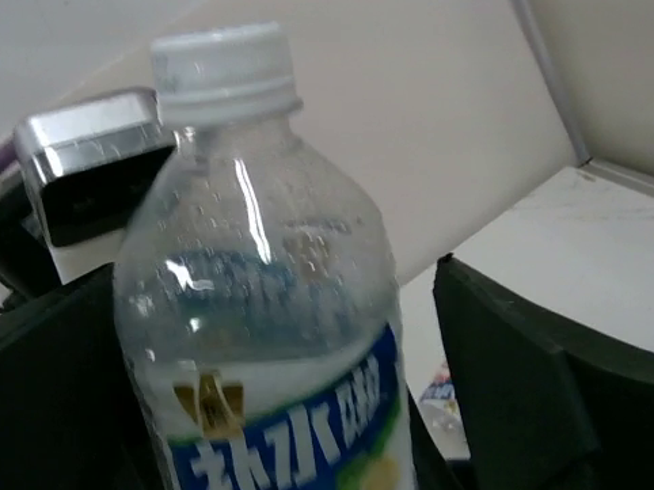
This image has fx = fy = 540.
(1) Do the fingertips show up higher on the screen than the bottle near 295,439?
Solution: yes
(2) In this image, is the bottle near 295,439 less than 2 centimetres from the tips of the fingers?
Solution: no
